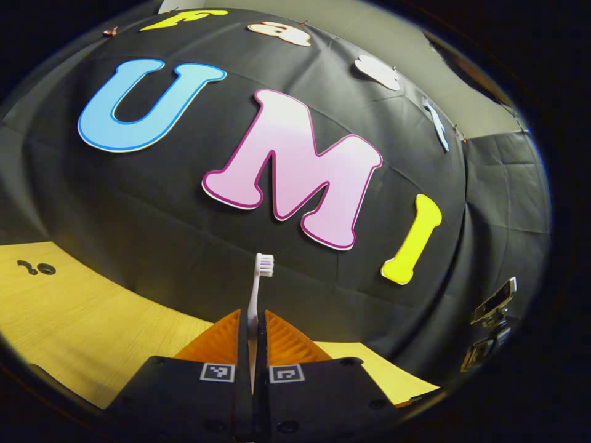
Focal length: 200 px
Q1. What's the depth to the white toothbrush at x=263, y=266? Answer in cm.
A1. roughly 16.4 cm

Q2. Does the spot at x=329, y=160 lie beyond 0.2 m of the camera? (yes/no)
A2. yes

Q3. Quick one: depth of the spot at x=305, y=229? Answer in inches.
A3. roughly 15.8 in

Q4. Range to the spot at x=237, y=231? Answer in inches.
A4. roughly 14.3 in

